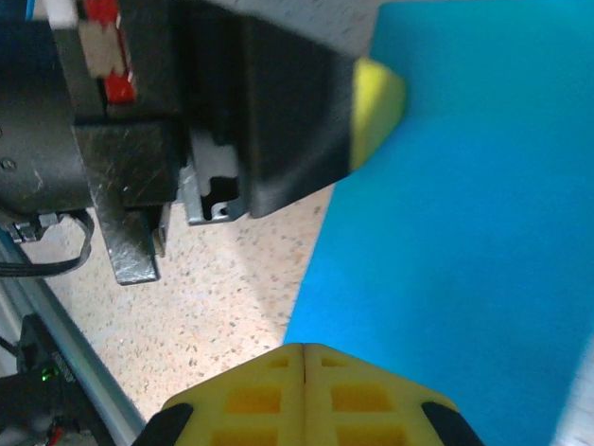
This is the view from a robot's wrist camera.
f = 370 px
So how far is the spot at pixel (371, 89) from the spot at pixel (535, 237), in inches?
2.7 in.
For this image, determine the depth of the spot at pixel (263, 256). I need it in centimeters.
18.8 cm.
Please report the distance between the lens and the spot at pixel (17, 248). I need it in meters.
0.447 m.
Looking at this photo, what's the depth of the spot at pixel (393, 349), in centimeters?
14.0 cm.
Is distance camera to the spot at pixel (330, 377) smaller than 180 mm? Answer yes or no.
Yes.
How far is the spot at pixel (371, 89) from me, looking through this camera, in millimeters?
110 mm.
